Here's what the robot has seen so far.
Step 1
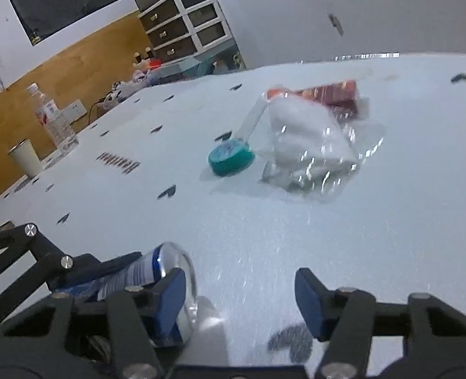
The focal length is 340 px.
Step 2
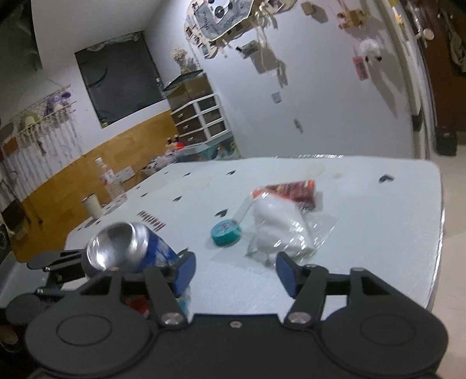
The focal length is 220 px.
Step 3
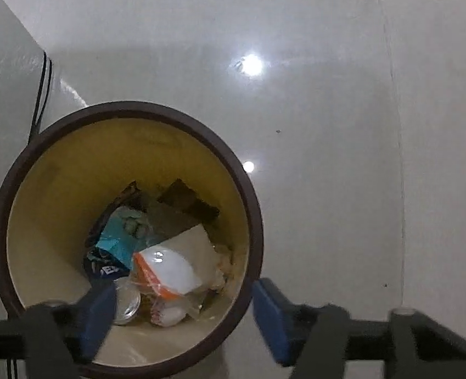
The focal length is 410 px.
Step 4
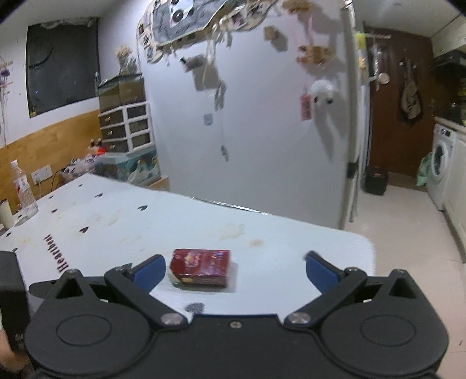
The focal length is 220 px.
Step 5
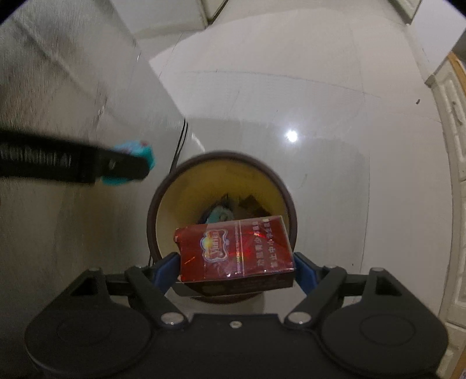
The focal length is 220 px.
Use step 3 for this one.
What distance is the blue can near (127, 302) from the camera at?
463 millimetres
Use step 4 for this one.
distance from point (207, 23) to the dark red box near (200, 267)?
1027 millimetres
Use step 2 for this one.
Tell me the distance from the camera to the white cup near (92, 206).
789 millimetres
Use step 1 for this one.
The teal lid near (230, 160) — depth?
351 millimetres
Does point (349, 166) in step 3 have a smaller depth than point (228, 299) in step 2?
no
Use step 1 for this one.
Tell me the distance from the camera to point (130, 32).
1644 millimetres
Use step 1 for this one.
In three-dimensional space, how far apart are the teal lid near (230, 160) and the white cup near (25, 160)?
774 millimetres
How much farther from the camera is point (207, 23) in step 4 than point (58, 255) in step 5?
553 millimetres
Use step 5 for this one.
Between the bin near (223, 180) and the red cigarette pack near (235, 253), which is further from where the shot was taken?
the bin
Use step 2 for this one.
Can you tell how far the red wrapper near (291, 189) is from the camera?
338 millimetres
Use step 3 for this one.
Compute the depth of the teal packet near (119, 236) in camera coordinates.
483 millimetres
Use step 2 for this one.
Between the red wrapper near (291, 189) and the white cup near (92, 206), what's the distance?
852 millimetres
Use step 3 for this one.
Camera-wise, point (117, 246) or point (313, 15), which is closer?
point (117, 246)
